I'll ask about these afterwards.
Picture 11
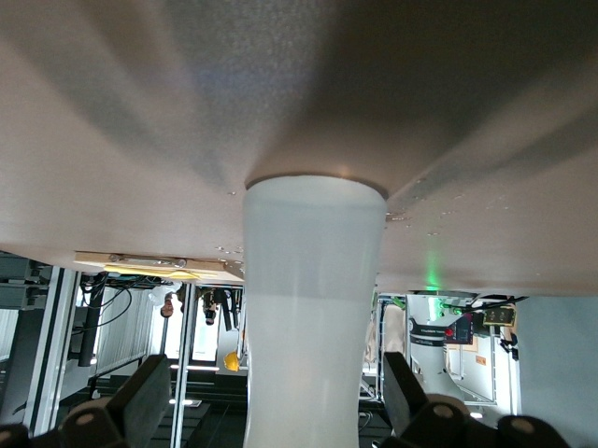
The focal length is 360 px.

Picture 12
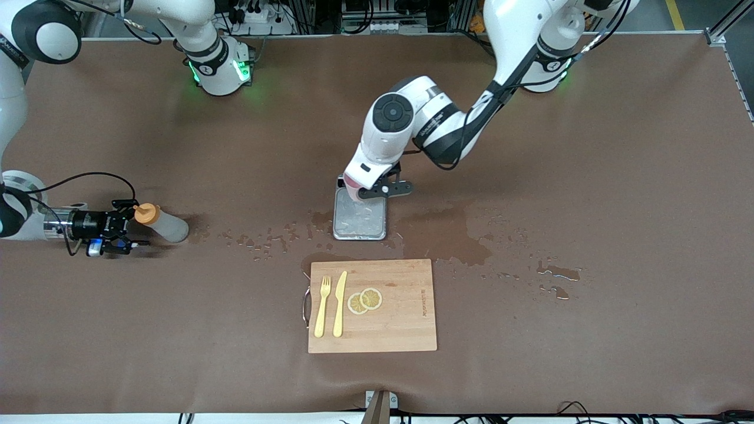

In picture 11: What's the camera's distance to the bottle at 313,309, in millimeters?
143
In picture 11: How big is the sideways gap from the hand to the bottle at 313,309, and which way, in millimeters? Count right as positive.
16
